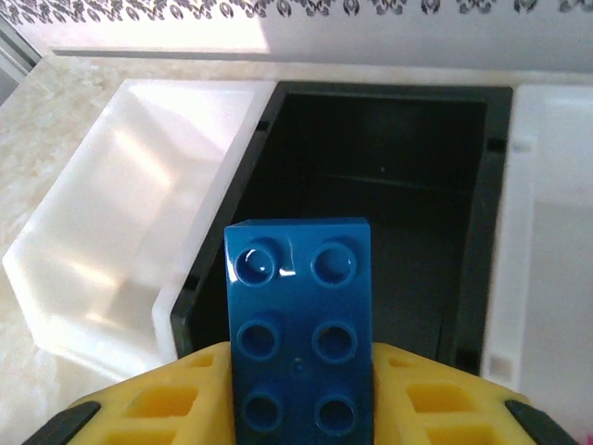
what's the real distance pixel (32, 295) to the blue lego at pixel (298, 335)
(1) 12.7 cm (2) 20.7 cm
2

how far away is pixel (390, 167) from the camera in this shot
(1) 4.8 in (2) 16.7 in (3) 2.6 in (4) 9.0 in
4

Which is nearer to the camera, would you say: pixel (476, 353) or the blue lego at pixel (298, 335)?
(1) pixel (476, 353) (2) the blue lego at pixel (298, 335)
2

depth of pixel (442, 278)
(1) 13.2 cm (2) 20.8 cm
2

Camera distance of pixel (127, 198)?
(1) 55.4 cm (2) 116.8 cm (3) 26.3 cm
3

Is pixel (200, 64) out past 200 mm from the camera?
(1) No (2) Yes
2

